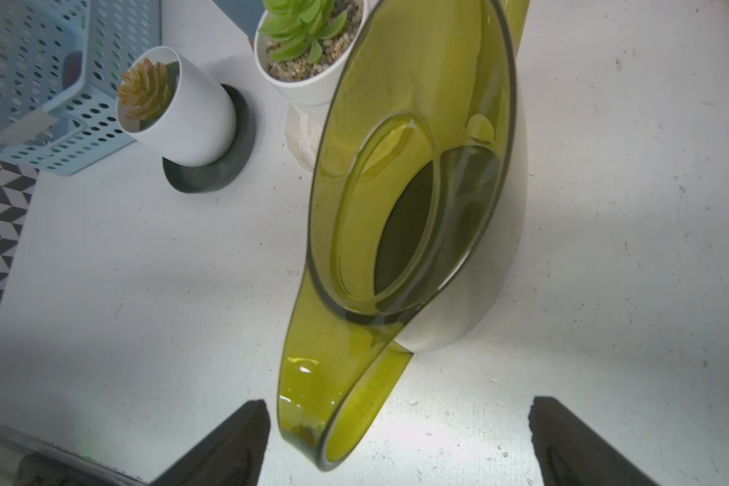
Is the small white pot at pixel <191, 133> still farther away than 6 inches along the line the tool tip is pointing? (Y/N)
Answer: Y.
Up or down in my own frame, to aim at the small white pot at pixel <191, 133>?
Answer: up
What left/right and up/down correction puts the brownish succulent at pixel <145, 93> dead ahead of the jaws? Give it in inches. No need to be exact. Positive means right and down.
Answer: -9, -4
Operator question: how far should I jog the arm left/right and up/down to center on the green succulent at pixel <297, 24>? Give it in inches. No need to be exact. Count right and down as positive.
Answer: -2, -5
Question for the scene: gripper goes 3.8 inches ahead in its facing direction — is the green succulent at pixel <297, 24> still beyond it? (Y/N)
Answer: Y.
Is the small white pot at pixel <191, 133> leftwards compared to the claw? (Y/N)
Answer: Y.
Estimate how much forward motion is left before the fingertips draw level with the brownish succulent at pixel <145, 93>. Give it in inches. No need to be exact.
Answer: 10
